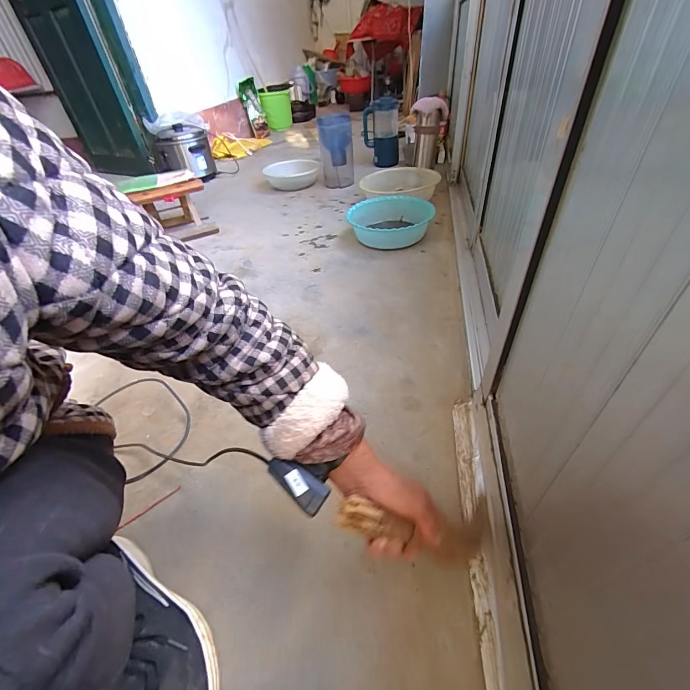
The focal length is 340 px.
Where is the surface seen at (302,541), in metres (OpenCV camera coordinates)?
(-0.058, 0.268, 0.464)

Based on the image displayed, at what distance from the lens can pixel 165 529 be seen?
48.8 centimetres

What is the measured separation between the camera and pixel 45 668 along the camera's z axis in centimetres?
11.4

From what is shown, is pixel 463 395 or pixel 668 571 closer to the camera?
pixel 668 571

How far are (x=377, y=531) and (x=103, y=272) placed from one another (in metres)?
0.32

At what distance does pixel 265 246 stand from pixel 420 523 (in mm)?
1014

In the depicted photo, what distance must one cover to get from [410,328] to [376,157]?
1.29m

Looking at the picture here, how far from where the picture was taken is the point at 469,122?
129.5 cm

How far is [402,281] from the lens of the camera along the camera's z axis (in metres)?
0.93

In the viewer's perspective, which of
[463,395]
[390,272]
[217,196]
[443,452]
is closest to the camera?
[443,452]

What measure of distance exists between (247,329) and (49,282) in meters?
0.18

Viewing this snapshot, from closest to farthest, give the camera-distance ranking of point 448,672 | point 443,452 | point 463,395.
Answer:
1. point 448,672
2. point 443,452
3. point 463,395

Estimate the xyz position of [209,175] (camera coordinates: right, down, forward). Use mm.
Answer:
(-731, -914, 1841)

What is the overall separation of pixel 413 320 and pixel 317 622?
58.6cm

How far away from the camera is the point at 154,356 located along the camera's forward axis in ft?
0.81

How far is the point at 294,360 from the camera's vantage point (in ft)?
1.10

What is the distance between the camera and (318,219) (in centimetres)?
130.3

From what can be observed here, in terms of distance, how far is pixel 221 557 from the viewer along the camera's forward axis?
458 millimetres

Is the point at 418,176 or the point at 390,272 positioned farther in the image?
the point at 418,176

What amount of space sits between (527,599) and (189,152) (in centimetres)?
211.2

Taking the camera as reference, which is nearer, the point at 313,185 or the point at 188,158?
the point at 313,185

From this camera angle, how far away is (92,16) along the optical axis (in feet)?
5.26

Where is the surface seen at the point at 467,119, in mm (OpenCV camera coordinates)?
(465, -858, 1299)
